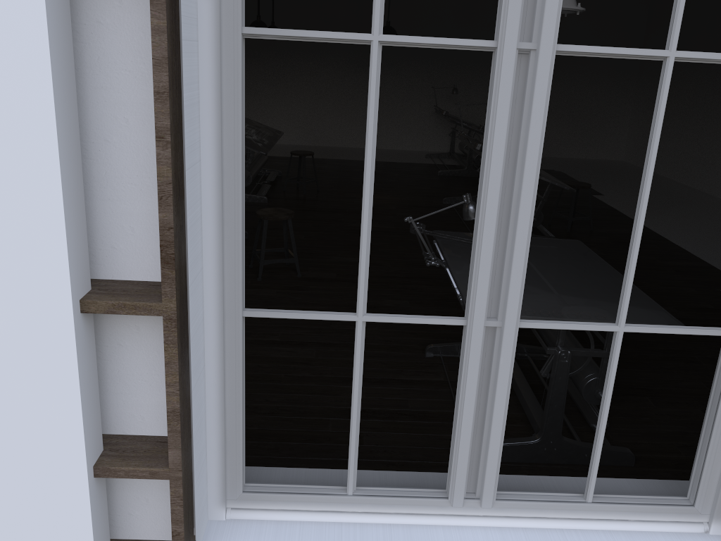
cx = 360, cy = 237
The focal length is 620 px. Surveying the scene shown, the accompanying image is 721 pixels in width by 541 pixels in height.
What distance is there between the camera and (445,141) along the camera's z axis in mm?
12459

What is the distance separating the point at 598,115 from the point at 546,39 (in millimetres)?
12024

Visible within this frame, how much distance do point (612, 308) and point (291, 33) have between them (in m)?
2.05

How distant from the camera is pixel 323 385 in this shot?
3.50 m

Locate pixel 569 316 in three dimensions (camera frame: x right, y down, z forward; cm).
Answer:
(88, 33, 263)

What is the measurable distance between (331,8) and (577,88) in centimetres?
499

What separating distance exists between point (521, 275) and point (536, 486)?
750 mm

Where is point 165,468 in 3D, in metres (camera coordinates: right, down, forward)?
(-0.46, 0.55, 1.48)

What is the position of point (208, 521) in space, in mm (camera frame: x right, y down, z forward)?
(-399, 742, 1630)

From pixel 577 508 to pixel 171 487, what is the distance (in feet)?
3.46

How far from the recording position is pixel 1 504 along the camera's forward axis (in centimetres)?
146

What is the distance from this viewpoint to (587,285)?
3033 millimetres

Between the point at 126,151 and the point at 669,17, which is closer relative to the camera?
the point at 126,151

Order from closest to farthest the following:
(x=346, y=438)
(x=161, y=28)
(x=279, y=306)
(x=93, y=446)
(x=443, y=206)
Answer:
(x=161, y=28), (x=93, y=446), (x=346, y=438), (x=279, y=306), (x=443, y=206)

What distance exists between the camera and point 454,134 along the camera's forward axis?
37.8 feet

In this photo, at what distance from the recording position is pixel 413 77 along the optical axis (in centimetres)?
1209

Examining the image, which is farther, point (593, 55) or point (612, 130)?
point (612, 130)

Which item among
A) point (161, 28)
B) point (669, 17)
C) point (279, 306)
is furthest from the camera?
point (669, 17)

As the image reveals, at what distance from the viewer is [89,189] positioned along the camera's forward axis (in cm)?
142

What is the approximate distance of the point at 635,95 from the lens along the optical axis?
12.2 meters

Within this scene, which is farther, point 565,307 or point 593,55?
point 565,307

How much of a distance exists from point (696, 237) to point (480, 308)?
658cm

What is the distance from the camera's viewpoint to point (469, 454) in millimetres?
1642
